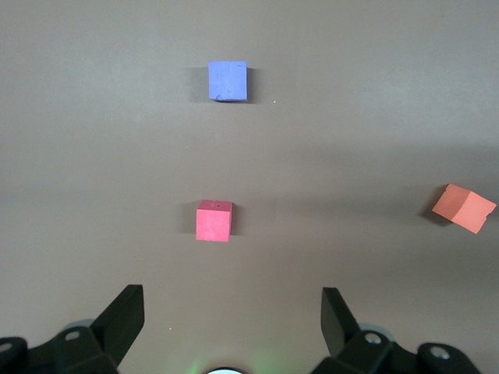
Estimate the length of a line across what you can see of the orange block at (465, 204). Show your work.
Real span ≈ 6.5 cm
Edge pixels: (456, 224), (472, 191)
Apparent span = √((472 − 456)² + (224 − 191)²) = 37 px
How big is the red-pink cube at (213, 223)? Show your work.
Real span ≈ 7.6 cm
Edge pixels: (212, 241), (215, 201)
Apparent span = √((215 − 212)² + (241 − 201)²) = 40 px
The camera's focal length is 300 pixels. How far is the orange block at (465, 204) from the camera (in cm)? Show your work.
Distance from the camera = focal length × real span / apparent span = 300 × 6.5 / 37 = 52.7 cm
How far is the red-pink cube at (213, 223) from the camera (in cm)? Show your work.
Distance from the camera = focal length × real span / apparent span = 300 × 7.6 / 40 = 57.0 cm
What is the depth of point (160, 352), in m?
0.68
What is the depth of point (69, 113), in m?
0.55
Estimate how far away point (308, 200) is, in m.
0.60
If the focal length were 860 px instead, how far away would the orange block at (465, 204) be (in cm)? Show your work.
Distance from the camera = focal length × real span / apparent span = 860 × 6.5 / 37 = 151.1 cm
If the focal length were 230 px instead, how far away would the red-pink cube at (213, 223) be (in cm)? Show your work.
Distance from the camera = focal length × real span / apparent span = 230 × 7.6 / 40 = 43.7 cm
